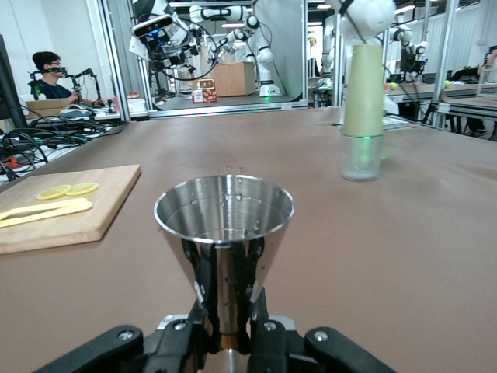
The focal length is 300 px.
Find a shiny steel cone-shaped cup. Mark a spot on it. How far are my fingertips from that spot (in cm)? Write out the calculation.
Where the fingertips would meet: pixel (232, 303), depth ≈ 16.4 cm
Shiny steel cone-shaped cup: pixel (223, 221), depth ≈ 12.4 cm
Ahead = object depth - fingertip depth = 12.4 - 16.4 = -4.0 cm
Right of the fingertips ≈ -0.1 cm
Down from the fingertips ≈ -4.9 cm
Straight-line distance = √(ahead² + right² + down²) = √((-4.0)² + (-0.1)² + (-4.9)²) = 6.3 cm
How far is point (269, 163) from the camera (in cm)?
71.8
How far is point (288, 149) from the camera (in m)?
0.834
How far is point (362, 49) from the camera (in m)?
0.504
